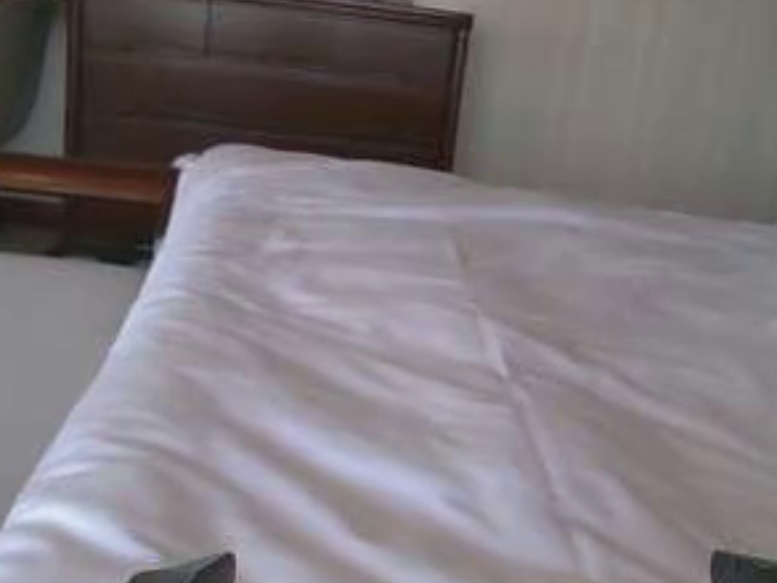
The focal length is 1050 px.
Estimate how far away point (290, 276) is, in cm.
103.3
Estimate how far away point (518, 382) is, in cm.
77.7
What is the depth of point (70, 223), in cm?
304.9
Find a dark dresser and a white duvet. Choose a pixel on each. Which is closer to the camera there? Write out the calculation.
Dark dresser: pixel (186, 62), depth ~ 298.9 cm
White duvet: pixel (476, 420), depth ~ 69.6 cm
Depths: 69.6 < 298.9
Closer to the camera: white duvet
